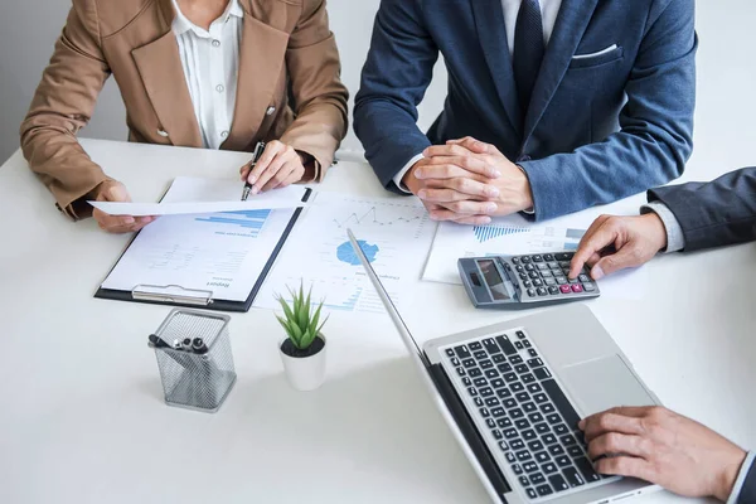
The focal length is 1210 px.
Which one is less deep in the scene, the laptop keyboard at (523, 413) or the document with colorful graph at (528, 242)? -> The laptop keyboard.
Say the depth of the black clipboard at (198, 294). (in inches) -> Approximately 66.5 in.
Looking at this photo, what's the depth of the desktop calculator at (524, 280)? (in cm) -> Approximately 165.7 cm.
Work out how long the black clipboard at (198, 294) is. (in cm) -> Approximately 32.8 cm.
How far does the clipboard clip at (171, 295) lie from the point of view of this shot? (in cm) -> Approximately 169.0 cm.
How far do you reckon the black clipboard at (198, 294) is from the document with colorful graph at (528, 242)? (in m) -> Approximately 0.480 m.
